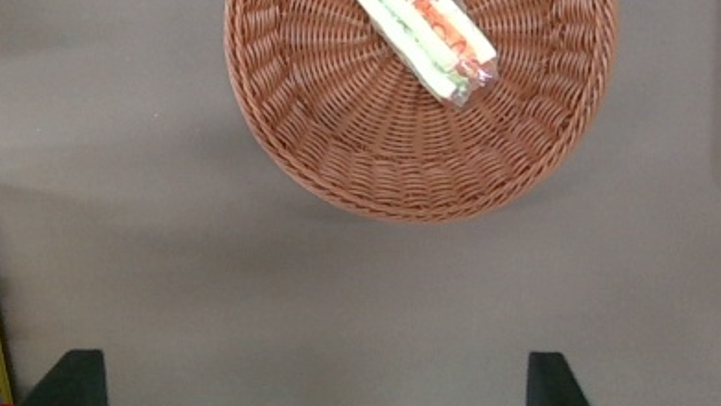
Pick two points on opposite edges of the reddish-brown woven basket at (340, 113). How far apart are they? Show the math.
True size ≈ 28.9 cm
Edge pixels: (227, 25), (614, 25)
Size in pixels = 614 - 227 = 387 px
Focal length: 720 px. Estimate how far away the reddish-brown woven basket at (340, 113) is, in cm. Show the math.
Distance from the camera = focal length * true size / size in pixels = 720 * 28.9 / 387 = 53.8 cm
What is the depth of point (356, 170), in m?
0.590
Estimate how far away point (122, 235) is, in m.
0.640
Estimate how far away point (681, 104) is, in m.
0.603
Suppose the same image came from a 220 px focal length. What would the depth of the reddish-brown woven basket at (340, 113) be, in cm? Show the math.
Distance from the camera = focal length * true size / size in pixels = 220 * 28.9 / 387 = 16.4 cm
